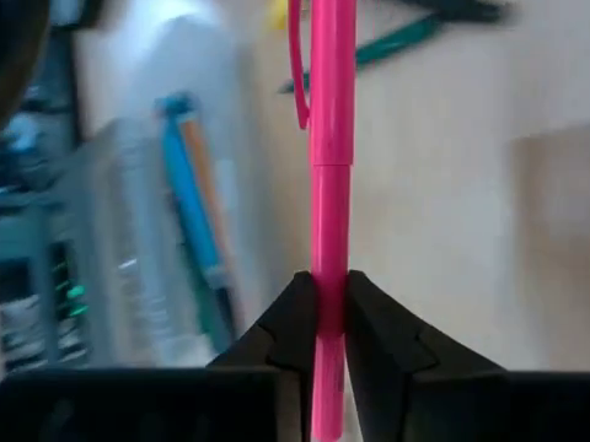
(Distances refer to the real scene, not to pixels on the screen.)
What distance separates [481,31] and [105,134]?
0.329m

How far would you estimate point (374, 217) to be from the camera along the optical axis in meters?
0.179

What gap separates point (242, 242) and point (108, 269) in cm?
24.6

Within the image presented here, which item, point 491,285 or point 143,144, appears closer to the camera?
point 491,285

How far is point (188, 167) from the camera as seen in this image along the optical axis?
0.265 metres

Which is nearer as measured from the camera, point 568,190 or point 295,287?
point 295,287

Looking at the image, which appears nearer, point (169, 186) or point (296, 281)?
point (296, 281)

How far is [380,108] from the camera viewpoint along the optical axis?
6.79 inches

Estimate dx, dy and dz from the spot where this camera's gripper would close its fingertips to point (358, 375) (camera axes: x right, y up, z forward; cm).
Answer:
(0.4, -1.5, -1.9)

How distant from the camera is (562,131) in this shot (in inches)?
4.84

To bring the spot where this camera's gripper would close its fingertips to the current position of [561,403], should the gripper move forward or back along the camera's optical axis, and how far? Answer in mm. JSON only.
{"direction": "back", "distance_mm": 74}

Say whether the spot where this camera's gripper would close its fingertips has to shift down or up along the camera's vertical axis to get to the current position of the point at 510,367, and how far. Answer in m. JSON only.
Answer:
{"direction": "down", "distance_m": 0.032}

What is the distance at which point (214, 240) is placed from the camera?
0.805 ft

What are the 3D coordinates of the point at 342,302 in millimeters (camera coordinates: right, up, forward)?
(12, -21, 100)

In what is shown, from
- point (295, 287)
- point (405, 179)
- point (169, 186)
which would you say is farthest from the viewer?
point (169, 186)

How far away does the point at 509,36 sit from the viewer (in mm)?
132

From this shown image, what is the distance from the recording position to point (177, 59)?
1.003 feet

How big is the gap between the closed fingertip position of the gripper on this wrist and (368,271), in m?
0.078

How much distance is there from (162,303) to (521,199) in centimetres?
26.7

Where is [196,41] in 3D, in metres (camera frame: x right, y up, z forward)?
(-0.070, 0.128, 0.283)

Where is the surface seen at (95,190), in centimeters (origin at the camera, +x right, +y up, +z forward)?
(-20.7, 3.1, 41.2)

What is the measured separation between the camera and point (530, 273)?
13.3cm

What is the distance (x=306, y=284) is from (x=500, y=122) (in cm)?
9.3

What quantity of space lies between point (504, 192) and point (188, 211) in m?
0.187

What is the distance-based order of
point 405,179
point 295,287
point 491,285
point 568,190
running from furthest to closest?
point 405,179 > point 491,285 > point 568,190 > point 295,287

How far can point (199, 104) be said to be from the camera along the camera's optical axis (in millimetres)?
284
